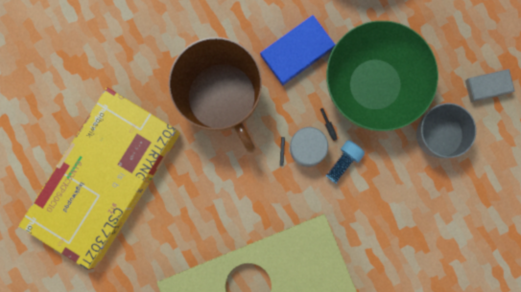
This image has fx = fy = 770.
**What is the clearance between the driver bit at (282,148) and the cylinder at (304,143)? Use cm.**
0.6 cm.

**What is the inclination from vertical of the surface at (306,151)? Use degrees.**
90 deg.

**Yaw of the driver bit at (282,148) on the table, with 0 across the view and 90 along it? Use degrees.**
87 deg.

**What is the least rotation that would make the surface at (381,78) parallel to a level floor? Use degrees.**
0 deg.

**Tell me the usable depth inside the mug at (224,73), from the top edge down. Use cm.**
9.0 cm.

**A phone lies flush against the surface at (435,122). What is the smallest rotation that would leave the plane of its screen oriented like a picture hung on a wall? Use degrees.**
90 deg.

